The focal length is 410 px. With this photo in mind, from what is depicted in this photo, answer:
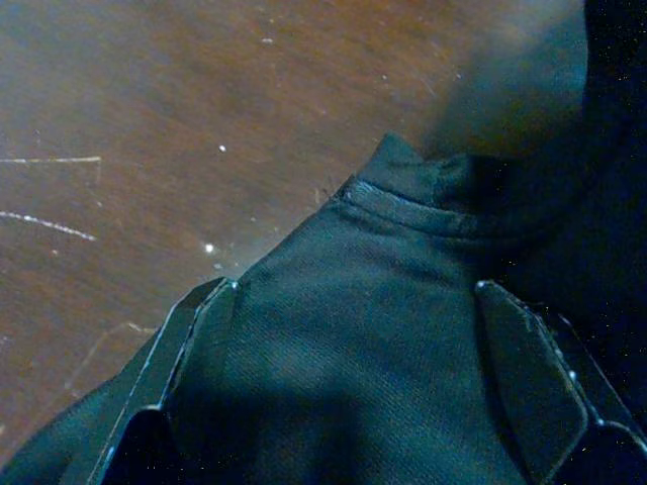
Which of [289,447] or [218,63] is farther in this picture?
[218,63]

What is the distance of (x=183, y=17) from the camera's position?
16.7 cm

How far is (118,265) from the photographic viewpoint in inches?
4.89

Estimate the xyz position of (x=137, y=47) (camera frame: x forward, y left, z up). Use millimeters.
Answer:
(161, 74, 75)

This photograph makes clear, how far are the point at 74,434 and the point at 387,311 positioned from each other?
7.5 centimetres

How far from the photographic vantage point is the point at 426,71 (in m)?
0.161

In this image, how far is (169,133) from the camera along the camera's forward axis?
14.5cm

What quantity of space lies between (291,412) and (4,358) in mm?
82

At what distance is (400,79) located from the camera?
0.159m

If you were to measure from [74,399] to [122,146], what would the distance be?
0.270 ft

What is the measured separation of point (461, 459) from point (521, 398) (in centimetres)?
1.8

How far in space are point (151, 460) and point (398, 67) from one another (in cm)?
15.1

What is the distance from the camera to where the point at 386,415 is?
9.1 centimetres

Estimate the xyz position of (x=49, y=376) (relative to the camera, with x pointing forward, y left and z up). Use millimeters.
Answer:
(110, 75, -37)

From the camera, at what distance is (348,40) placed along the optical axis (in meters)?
0.166

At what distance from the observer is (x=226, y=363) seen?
0.097m

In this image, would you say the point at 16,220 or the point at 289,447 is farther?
the point at 16,220

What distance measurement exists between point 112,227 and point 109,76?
0.064 m

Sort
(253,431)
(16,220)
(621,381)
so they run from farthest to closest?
(16,220) → (253,431) → (621,381)

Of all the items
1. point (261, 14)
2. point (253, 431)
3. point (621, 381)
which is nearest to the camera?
point (621, 381)

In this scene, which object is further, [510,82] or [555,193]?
[510,82]

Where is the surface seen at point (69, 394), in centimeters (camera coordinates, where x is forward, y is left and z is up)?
(10.8, 6.8, -4.1)

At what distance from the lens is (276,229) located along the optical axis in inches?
5.24
